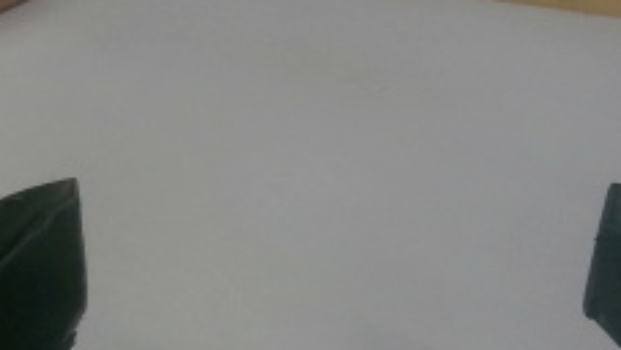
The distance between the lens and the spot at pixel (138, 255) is 24.1 centimetres.
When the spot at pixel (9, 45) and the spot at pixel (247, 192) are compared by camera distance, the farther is the spot at pixel (9, 45).
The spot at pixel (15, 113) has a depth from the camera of 33.7 centimetres.
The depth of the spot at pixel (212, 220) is 25.7 centimetres.
